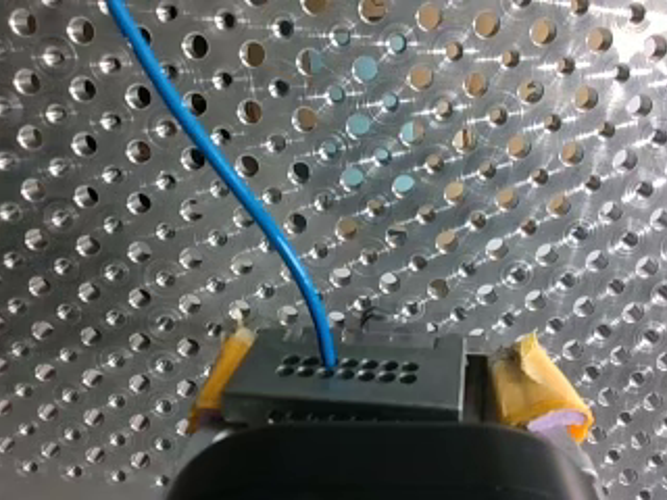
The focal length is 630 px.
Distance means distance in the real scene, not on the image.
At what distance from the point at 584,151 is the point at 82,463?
0.255m

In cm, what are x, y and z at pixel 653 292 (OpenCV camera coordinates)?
(13.0, 1.7, 24.8)

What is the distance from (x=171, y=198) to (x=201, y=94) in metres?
0.042

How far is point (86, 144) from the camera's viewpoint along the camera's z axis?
0.251 metres

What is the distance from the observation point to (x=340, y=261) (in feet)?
0.827

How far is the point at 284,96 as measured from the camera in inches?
9.18

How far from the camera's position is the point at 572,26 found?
218 mm

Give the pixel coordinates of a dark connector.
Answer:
(347, 380)

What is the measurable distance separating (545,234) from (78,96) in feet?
0.603

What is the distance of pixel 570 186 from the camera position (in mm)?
236

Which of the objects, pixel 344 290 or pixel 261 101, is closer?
pixel 261 101

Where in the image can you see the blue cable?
(232,178)

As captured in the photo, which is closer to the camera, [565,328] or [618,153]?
[618,153]

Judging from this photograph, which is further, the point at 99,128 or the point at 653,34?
the point at 99,128

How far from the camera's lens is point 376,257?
252 millimetres

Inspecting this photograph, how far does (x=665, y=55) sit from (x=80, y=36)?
0.208m

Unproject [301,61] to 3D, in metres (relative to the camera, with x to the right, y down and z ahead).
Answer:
(-0.011, -0.068, 0.229)

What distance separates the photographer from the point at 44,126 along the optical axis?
0.795 feet

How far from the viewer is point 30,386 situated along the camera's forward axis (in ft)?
0.921
